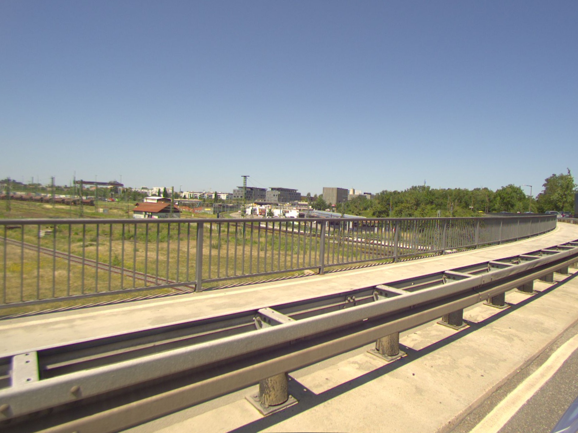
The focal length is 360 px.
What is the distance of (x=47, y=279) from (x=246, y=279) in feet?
69.0

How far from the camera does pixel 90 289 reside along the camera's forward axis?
117ft

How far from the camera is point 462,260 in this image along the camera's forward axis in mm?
8586

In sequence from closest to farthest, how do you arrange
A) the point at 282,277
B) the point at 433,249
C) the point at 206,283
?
the point at 433,249
the point at 206,283
the point at 282,277

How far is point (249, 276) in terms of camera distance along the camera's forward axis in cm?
4338

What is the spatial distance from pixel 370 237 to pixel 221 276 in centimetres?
3797

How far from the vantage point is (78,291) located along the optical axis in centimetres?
3545

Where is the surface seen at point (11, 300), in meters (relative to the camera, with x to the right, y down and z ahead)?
(-23.62, 6.91, 31.89)

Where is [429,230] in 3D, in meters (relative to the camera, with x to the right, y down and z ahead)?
(3.59, 0.35, 8.95)

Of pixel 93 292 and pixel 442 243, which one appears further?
pixel 93 292

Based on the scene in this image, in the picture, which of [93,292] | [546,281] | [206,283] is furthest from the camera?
[206,283]

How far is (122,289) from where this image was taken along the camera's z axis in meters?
36.4

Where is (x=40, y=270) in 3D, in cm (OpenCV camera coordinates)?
(-2911, 605, 4369)

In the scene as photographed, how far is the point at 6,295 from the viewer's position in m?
33.4

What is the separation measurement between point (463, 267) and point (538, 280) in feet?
4.69

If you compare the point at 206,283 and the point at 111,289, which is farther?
the point at 206,283

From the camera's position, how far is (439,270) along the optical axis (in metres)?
7.24

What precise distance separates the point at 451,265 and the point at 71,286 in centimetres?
3891

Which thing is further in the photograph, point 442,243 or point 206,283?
point 206,283

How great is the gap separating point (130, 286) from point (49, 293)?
673 cm

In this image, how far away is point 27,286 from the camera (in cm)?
3688

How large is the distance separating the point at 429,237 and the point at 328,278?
37.0m

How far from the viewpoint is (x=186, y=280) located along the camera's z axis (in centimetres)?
4160
